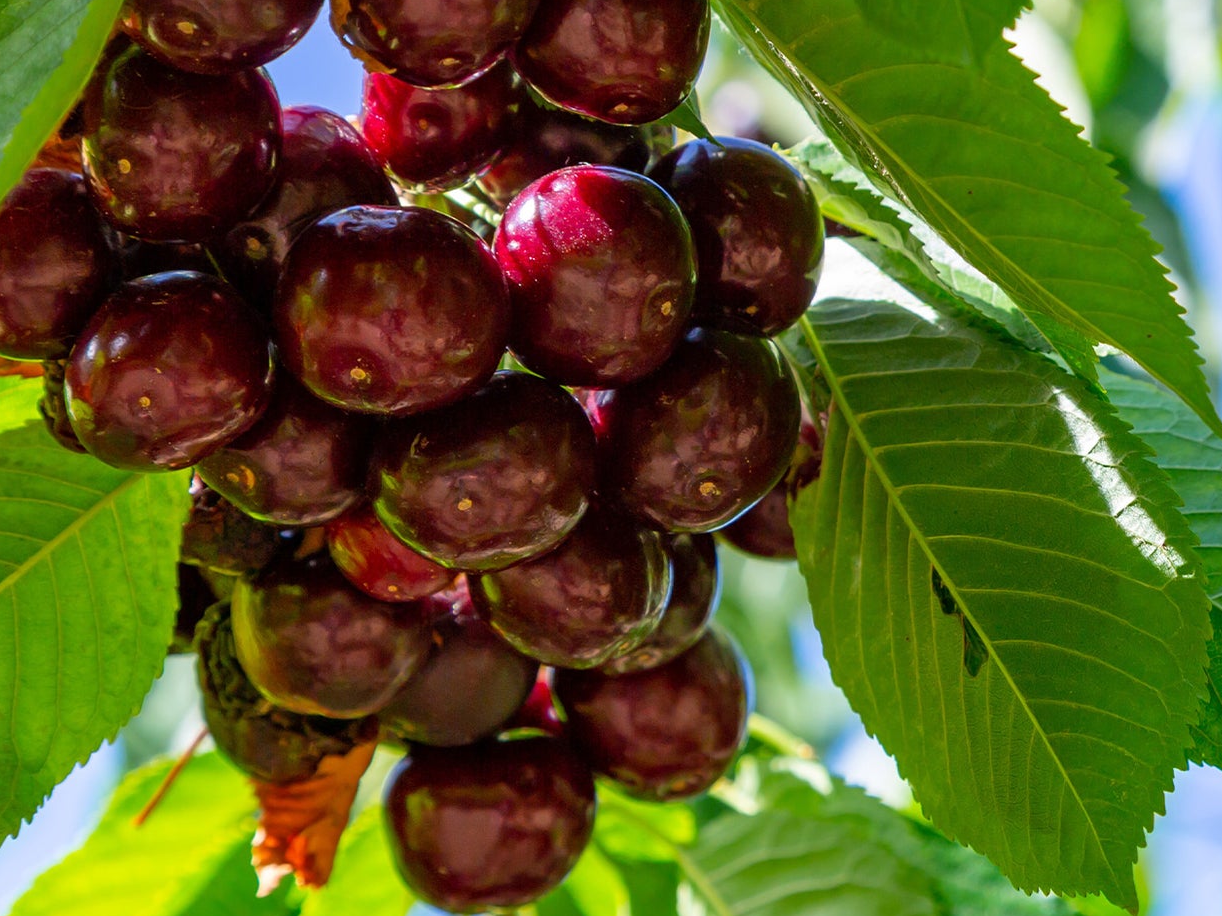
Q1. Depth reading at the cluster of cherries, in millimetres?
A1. 300 mm

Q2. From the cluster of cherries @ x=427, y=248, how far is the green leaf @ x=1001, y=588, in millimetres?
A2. 74 mm

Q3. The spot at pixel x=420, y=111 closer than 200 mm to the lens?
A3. No

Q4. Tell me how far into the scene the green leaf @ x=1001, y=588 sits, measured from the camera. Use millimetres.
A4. 324 mm

